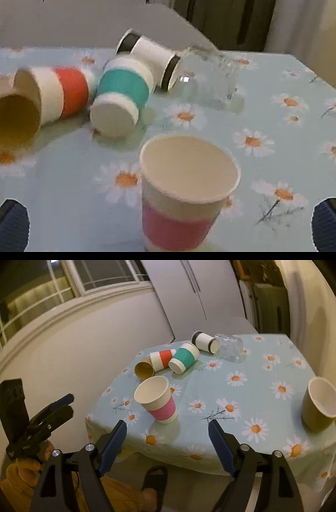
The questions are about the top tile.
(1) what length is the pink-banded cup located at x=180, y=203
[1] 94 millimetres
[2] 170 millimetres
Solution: 1
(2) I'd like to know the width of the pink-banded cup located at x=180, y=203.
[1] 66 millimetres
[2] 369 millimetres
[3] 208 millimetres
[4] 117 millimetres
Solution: 1
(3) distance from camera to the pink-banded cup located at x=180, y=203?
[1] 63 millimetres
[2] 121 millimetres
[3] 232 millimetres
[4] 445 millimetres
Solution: 3
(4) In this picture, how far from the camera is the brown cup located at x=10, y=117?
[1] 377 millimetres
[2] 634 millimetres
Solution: 1
